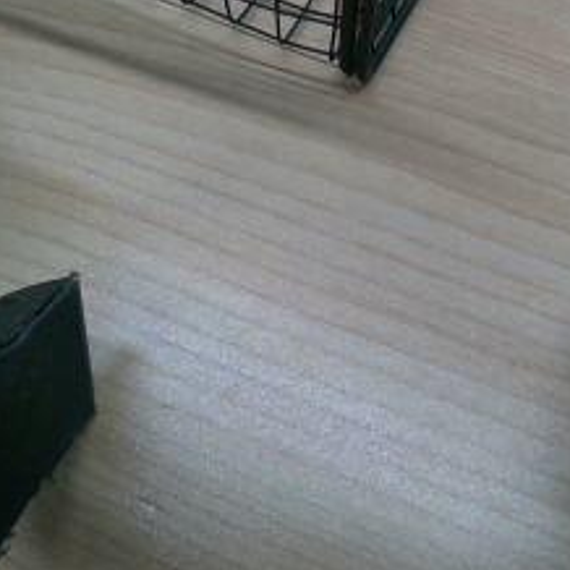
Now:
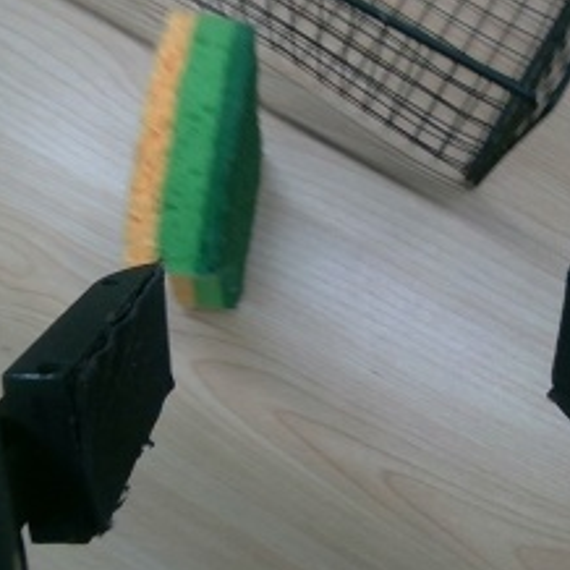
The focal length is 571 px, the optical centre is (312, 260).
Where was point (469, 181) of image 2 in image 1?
[351, 79]
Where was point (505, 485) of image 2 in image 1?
out of view
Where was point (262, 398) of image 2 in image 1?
out of view
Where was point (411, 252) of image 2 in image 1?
[240, 213]
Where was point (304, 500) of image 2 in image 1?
out of view
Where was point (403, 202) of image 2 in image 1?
[223, 126]
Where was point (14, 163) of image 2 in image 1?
out of view
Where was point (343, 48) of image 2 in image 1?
out of view
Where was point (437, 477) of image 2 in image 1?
out of view
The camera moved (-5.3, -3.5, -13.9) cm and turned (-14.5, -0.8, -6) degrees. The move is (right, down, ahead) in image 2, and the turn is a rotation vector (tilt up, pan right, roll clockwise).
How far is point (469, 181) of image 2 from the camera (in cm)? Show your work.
In image 1: (351, 79)
Lens distortion: small
Without the rotation = (351, 79) rotated by (14.5, 0.8, 6) degrees = (394, -92)
Disparity in y = -92 - 181 = -273 px
Pixels from centre = -92 - 260 = -352 px
Depth = (focal length × move down - pixels from centre × move ahead) / disparity = (571 × (-3.5) - (-352) × (-13.9)) / (-273) = (-1998.5 - 4892.8) / (-273) = -6891.3 / (-273) = 25.2 cm
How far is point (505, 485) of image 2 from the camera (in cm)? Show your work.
In image 1: out of view, so can't triangulate
Estimated depth ≈ 22.6 cm
